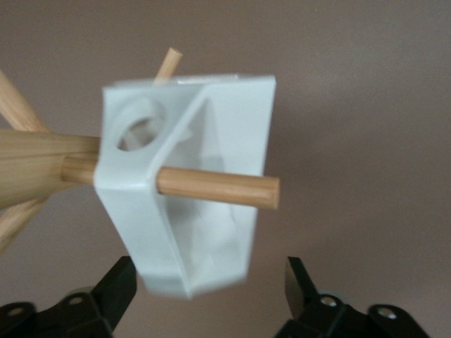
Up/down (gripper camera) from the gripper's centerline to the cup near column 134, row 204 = up
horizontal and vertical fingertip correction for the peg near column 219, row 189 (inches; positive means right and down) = 0.3, -2.5
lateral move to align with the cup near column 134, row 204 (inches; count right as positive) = -0.8
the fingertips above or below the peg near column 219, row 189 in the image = below
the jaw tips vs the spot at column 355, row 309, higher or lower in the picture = higher
